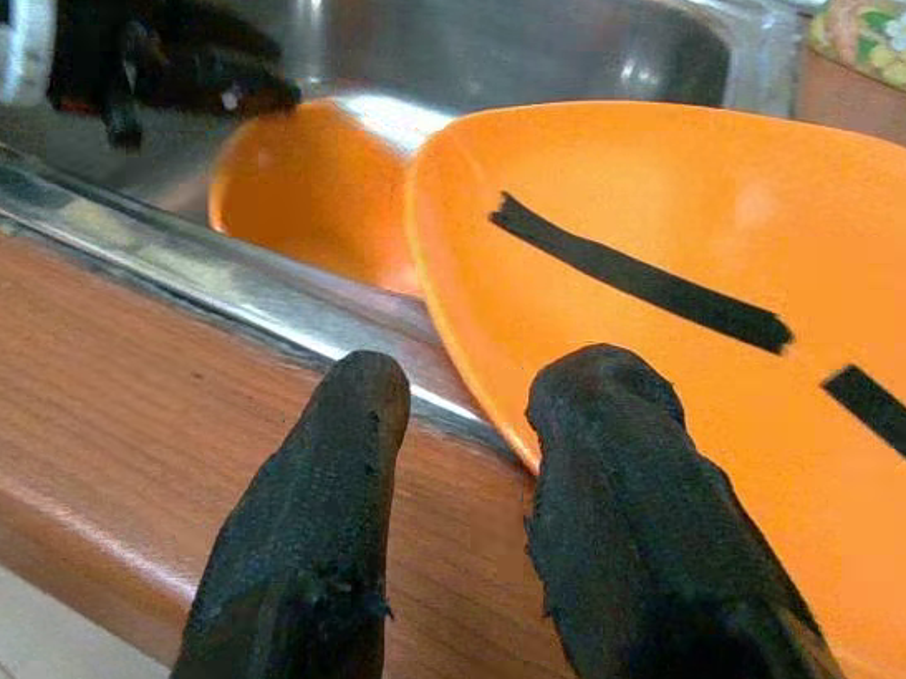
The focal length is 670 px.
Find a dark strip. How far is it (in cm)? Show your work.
Position in the image: (724, 315)
Endpoints: (496, 212), (788, 342)
Apparent span = √((788 - 496)² + (342 - 212)²) = 320 px
Actual span ≈ 9.3 cm
Depth = focal length × actual span / apparent span = 670 × 9.3 / 320 = 19.5 cm
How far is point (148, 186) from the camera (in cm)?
43.9
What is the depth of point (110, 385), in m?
0.166
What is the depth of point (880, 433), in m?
0.174
